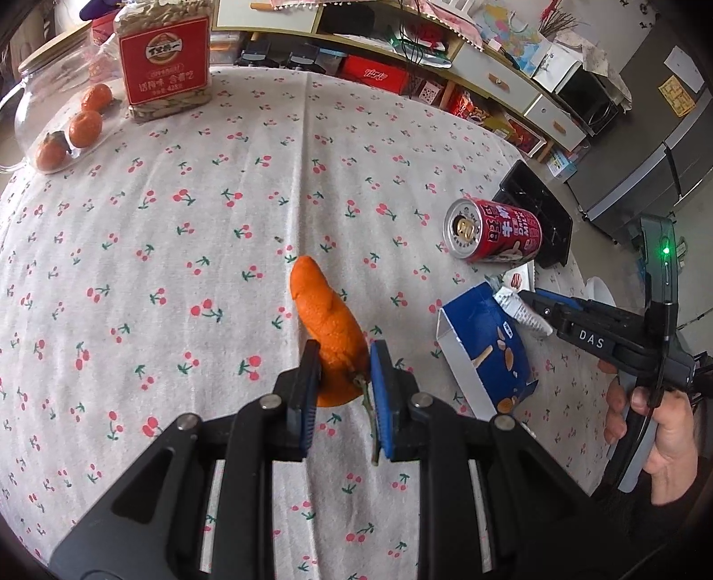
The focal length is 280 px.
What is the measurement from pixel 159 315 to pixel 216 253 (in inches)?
2.04

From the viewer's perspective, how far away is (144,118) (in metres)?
0.17

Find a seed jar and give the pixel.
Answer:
(164, 65)

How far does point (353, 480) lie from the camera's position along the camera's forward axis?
0.13 m

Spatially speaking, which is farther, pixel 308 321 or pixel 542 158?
pixel 542 158

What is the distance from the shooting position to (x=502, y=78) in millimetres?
802

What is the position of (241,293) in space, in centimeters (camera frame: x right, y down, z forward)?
(-6.6, 0.2, 14.8)

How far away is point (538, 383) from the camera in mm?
202

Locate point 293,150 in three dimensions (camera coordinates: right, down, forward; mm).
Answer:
(-51, -114, 202)

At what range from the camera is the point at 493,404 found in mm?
154

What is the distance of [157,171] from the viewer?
0.514ft

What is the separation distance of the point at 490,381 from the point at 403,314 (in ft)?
0.25

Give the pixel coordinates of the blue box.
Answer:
(486, 348)

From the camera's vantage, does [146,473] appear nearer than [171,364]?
Yes

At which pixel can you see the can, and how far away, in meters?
[495,231], 0.185 meters

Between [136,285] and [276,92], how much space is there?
23.8 centimetres

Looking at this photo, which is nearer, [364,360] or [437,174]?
[364,360]

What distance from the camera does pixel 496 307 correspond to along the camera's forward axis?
0.19 metres

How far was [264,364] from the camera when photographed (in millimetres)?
138

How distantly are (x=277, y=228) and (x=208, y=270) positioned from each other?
0.05 metres
